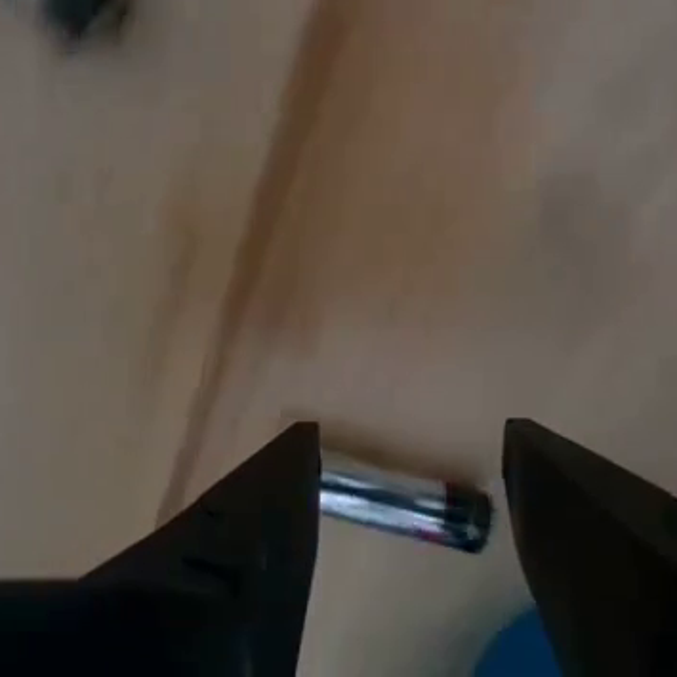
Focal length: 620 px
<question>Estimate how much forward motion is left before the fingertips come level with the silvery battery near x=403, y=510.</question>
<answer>2.1 centimeters along the approach axis.</answer>
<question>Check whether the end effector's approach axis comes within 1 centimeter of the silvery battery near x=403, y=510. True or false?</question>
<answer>false</answer>
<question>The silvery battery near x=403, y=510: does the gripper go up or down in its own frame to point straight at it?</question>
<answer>Move down.</answer>
